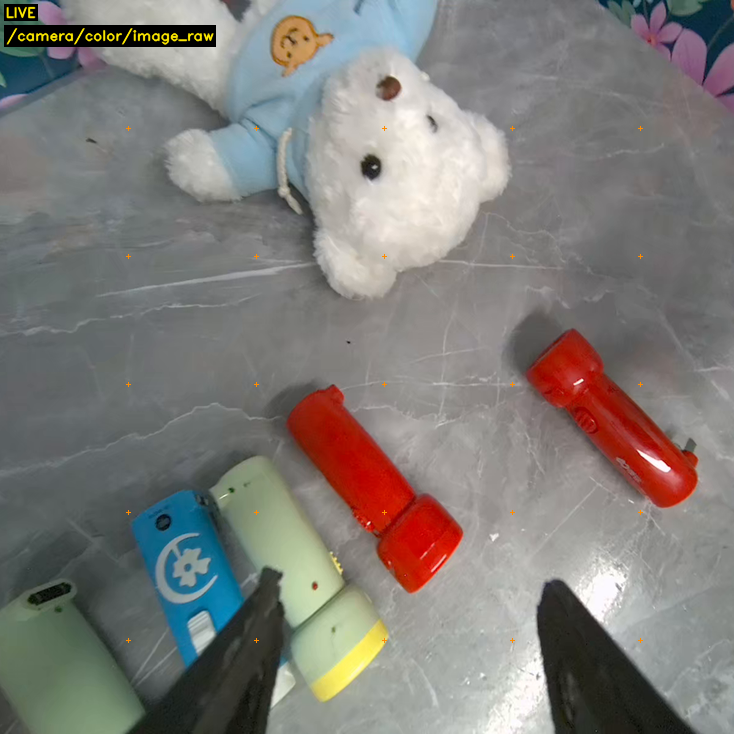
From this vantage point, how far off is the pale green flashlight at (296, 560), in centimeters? 21.9cm
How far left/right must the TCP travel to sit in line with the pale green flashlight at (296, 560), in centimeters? Left: 6.5cm
